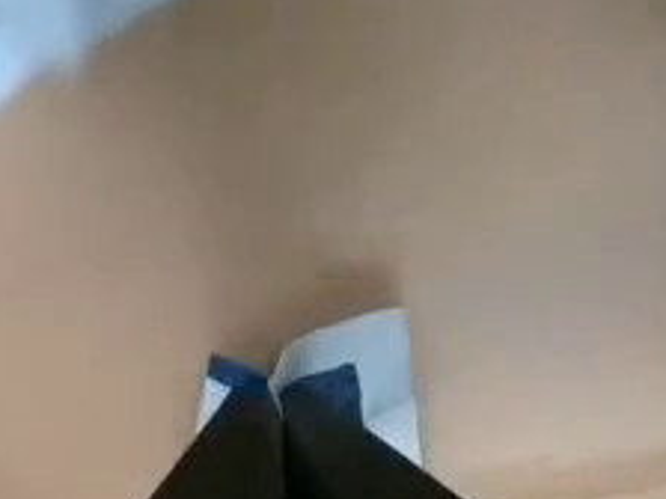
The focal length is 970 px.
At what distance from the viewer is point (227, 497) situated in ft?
0.250

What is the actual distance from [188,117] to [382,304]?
0.032 m

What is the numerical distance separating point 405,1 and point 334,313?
0.038 metres

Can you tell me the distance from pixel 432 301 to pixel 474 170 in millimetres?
18

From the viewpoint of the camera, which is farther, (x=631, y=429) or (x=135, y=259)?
(x=631, y=429)

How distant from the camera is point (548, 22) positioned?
0.297 feet

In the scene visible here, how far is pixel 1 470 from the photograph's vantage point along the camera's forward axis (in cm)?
12.4

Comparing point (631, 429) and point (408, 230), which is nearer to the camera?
point (408, 230)

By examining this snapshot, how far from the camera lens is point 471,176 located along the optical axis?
0.329 ft

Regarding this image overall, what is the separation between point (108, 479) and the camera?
127mm

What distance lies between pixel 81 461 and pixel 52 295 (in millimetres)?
29

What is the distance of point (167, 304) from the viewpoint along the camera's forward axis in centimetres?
10.8

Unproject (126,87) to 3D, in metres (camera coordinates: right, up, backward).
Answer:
(-0.020, 0.016, -0.090)

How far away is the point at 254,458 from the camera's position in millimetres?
85

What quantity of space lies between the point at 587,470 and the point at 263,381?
0.150ft

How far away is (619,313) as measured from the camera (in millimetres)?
114

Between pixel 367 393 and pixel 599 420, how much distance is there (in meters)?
0.030

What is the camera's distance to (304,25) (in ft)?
0.289

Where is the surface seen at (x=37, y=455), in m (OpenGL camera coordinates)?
(-0.039, -0.027, -0.123)

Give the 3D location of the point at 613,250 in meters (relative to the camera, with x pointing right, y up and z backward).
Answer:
(0.029, 0.000, -0.108)
